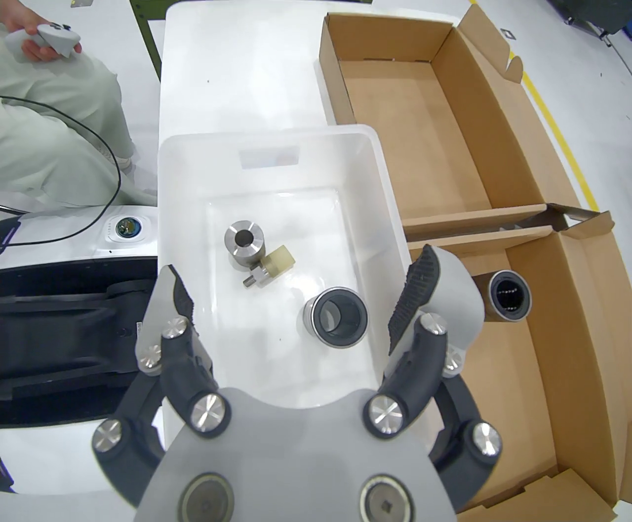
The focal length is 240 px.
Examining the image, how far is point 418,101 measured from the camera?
371 millimetres

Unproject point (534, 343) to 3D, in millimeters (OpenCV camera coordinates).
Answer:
(290, 118, 283)

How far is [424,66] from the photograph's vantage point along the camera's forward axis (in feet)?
1.30

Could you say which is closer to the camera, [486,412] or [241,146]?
[241,146]

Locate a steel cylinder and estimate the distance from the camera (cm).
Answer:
(244, 241), 23.8 cm

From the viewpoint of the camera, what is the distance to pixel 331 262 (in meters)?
0.29

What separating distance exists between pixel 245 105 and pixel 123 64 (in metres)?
1.26

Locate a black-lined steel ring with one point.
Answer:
[336, 319]

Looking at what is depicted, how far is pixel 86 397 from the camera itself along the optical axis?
485 millimetres

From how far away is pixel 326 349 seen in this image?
26.0 cm

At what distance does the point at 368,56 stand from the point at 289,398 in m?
0.51

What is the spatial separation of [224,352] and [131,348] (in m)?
0.46

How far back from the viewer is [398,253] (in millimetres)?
197

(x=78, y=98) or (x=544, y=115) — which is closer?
(x=78, y=98)

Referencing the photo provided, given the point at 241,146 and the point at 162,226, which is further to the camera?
the point at 241,146

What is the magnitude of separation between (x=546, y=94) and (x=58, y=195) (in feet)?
8.36

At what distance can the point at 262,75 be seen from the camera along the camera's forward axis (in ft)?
1.16

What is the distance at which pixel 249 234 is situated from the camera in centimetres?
23.4

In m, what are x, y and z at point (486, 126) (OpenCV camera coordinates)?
(0.254, -0.178, 0.321)
